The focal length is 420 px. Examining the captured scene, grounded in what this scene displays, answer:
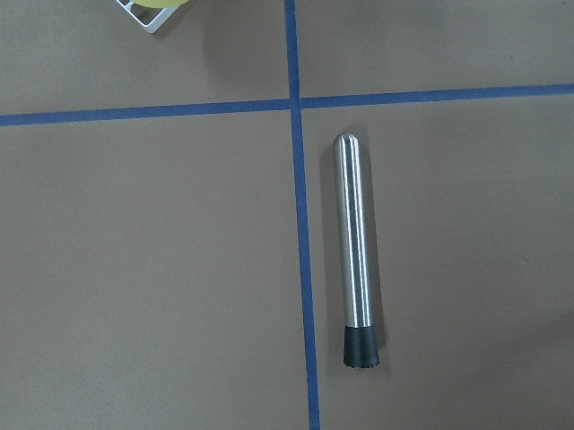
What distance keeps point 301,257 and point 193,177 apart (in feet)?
0.409

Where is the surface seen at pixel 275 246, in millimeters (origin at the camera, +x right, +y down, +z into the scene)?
(-11, 27, 387)

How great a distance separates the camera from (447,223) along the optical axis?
0.390m

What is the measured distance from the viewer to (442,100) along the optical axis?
38.9 centimetres

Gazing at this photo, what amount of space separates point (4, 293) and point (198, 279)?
180mm

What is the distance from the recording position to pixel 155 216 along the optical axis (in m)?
0.385

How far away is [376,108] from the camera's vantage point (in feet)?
1.273

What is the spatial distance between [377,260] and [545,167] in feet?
0.596

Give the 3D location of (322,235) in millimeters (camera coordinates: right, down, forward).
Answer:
(32, 17, 388)

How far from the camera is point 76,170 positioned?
38.4 centimetres

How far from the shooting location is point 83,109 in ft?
1.257

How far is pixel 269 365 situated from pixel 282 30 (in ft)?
1.018

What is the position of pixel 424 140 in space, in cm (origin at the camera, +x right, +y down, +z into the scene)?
(12.8, -7.2, 38.9)

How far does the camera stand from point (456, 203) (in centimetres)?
39.0

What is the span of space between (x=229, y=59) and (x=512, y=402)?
417mm

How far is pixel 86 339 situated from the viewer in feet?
1.262

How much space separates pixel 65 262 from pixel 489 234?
0.395 meters

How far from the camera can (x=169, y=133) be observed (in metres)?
0.385
